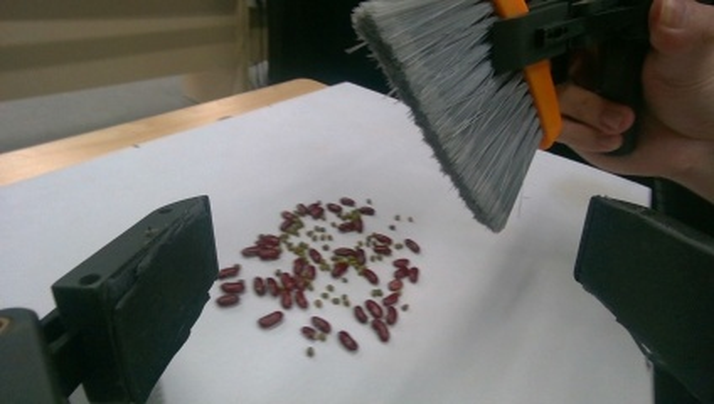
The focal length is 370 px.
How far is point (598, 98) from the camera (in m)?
0.225
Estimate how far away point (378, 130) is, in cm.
52.1
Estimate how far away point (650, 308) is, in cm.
7.2
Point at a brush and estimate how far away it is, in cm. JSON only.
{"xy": [484, 108], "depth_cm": 17.5}
